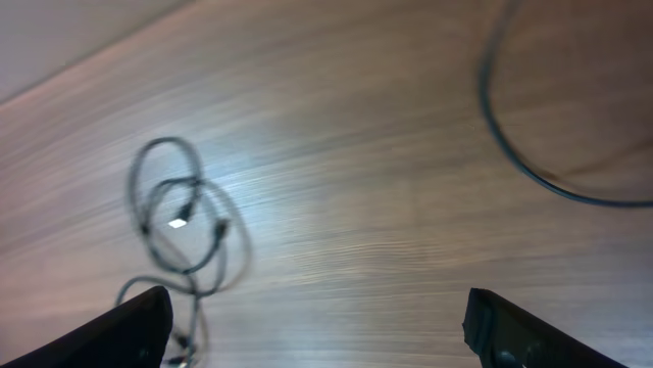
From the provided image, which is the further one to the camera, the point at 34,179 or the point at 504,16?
the point at 34,179

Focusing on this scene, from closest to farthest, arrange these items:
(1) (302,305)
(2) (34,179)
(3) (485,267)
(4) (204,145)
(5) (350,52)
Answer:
(3) (485,267)
(5) (350,52)
(1) (302,305)
(4) (204,145)
(2) (34,179)

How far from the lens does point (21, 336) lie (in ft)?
1.956

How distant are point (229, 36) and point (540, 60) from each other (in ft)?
1.138

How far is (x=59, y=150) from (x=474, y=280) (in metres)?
0.635

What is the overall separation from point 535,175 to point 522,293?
0.386ft

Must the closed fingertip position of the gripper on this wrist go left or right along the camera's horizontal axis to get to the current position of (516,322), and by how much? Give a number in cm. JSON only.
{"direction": "right", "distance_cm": 4.4}

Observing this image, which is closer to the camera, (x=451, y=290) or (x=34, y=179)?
(x=451, y=290)

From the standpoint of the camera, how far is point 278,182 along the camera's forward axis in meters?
0.406

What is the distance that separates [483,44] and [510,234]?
18.9 centimetres

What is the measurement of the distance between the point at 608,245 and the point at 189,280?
0.483 metres

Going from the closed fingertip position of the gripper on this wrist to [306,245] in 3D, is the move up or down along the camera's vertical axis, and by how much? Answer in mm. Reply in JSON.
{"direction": "down", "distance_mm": 40}

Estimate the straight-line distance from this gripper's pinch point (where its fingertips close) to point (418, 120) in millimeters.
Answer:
290

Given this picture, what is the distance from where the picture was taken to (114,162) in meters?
0.494

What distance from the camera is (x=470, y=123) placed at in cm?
33.1

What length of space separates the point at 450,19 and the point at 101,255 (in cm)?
58.2

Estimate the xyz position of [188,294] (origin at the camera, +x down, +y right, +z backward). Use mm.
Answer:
(157, -190, -464)

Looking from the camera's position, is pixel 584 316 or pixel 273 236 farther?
pixel 273 236

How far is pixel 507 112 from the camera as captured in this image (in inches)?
12.58

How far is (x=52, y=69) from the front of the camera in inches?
20.22

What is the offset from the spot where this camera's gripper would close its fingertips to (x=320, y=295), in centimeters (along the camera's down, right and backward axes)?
(10.0, -0.2, -30.2)

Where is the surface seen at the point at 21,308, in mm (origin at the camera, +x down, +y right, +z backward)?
(225, -543, -591)

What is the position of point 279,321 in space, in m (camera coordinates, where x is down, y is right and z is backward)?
(0.175, -0.056, -0.418)

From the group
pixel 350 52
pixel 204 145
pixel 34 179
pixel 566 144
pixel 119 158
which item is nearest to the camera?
pixel 566 144

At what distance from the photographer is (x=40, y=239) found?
0.563 metres

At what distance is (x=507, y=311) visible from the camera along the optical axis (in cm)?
7.8

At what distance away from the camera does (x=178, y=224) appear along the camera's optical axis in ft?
1.513
